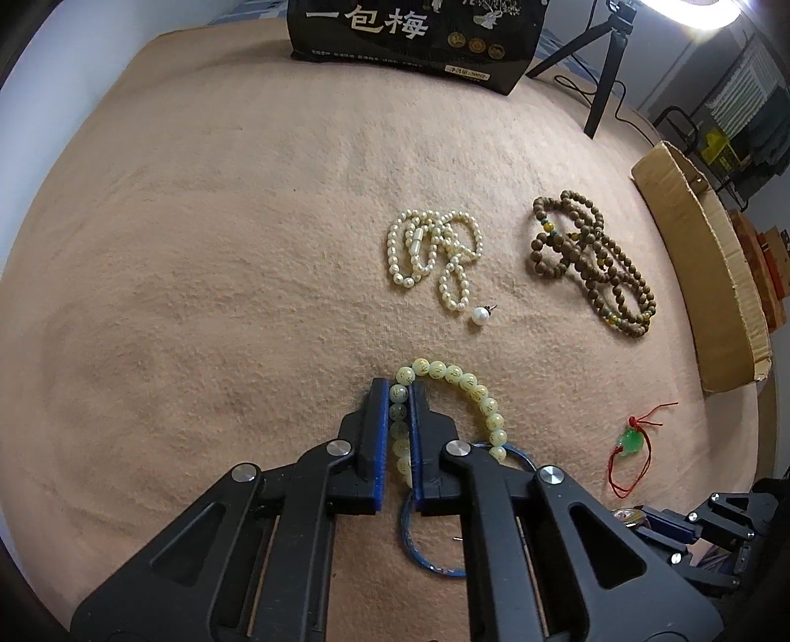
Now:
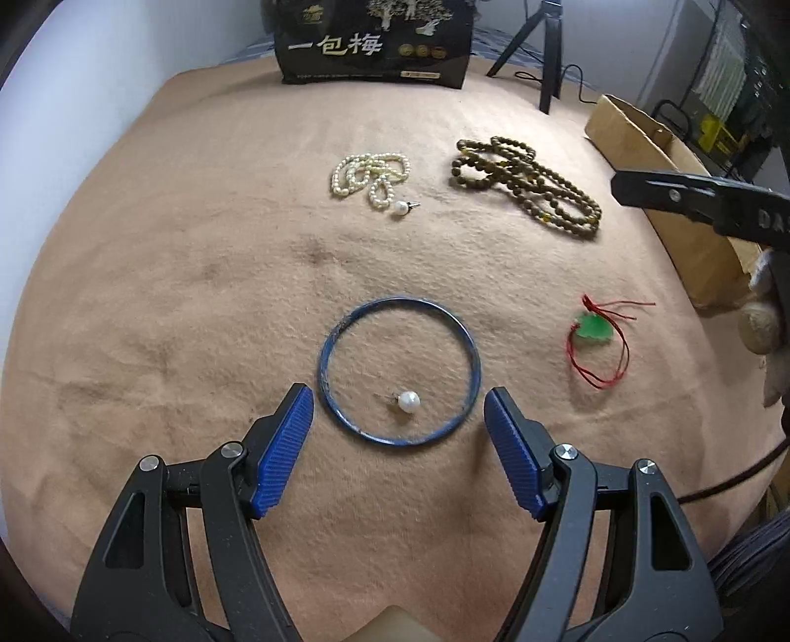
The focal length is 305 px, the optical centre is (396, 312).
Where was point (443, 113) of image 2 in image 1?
[502, 138]
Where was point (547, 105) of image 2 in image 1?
[594, 129]
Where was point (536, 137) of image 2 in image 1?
[594, 183]
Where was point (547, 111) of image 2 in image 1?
[593, 136]
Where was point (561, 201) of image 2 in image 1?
[622, 289]
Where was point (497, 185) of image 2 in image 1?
[571, 271]
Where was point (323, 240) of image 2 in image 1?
[389, 368]
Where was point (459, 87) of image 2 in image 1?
[508, 93]
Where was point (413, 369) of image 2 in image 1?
hidden
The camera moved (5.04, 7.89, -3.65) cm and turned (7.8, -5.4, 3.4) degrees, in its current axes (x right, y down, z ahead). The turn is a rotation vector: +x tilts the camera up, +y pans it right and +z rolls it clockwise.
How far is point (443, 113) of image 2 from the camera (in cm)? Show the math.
Same point in image 1: (502, 138)
Lens distortion: too large to triangulate
Depth ≈ 25.0 cm
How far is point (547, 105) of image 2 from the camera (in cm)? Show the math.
Same point in image 1: (594, 129)
Lens distortion: too large to triangulate
Depth ≈ 30.1 cm
